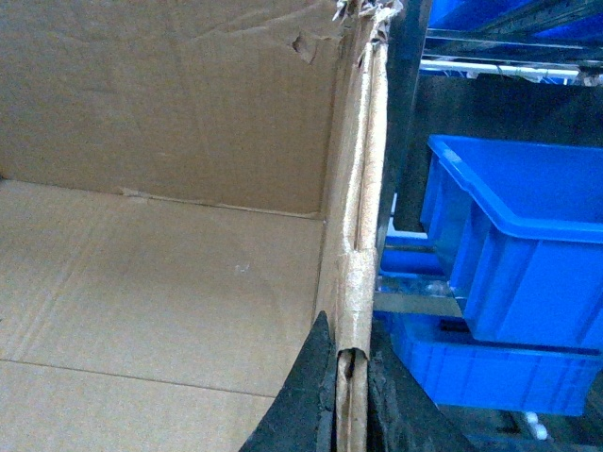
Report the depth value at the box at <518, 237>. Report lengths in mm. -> 370
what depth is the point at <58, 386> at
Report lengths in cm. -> 24.0
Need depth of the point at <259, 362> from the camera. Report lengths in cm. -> 24.9
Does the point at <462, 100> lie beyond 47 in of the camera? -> no
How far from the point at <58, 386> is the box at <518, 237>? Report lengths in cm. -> 40.3
